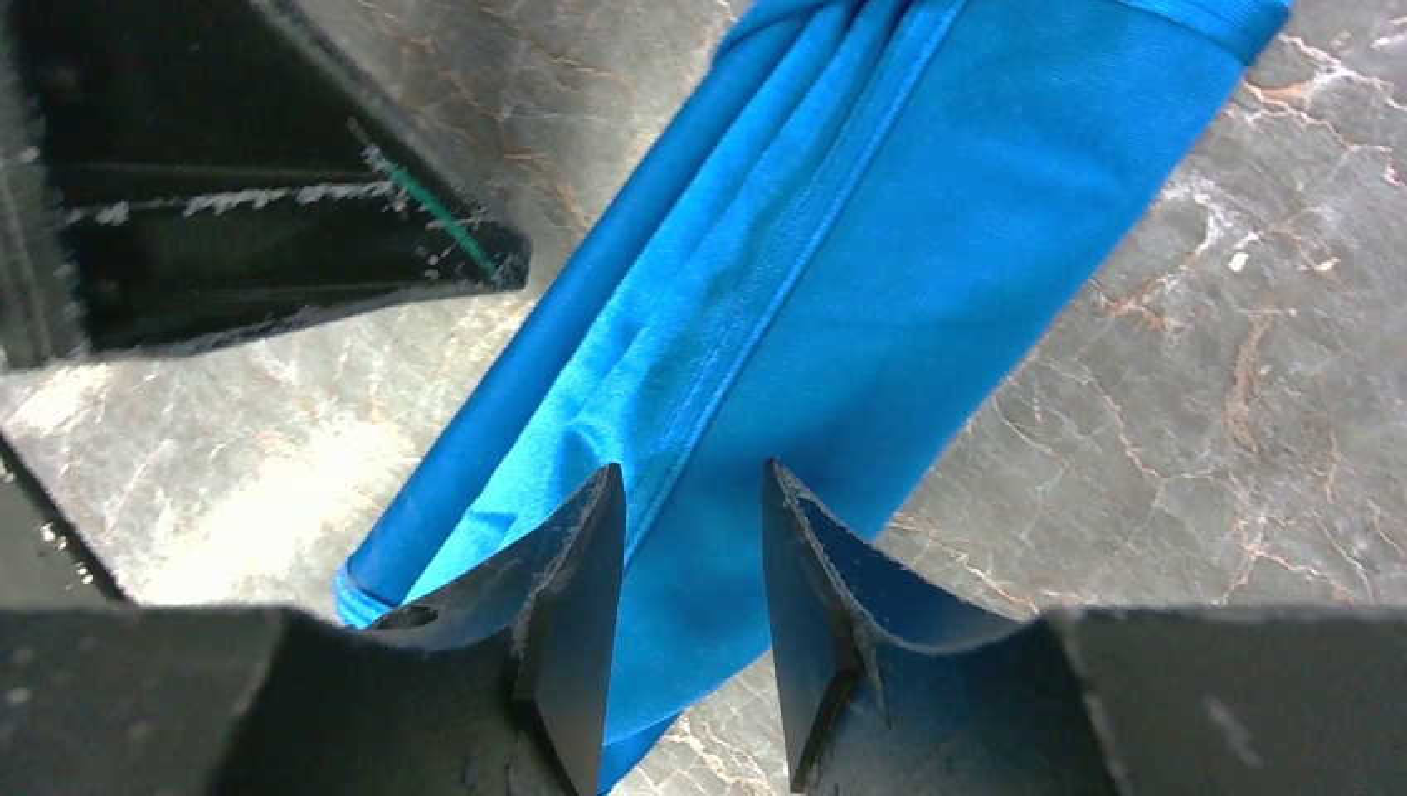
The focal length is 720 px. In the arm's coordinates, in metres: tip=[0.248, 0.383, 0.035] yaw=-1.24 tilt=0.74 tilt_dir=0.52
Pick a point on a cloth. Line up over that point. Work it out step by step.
Cloth: at (911, 161)
Going straight down, the gripper lands at: (702, 466)
Offset right in the picture ≈ 0.044 m
Offset up in the picture ≈ 0.065 m
Picture right, in the arm's axes = (cos(yaw), sin(yaw)) = (cos(-1.24), sin(-1.24)) = (0.325, -0.946)
Picture up, in the arm's axes = (-sin(yaw), cos(yaw)) = (0.946, 0.325)
Move = offset right × picture right + offset up × picture up = 0.044 × (0.325, -0.946) + 0.065 × (0.946, 0.325) = (0.076, -0.020) m
New position = tip + move = (0.248, 0.383) + (0.076, -0.020) = (0.324, 0.363) m
Length of the move = √(0.076² + (-0.020)²) = 0.079 m
Lined up to begin with (within 0.02 m)? 0.079 ≥ 0.02, so no
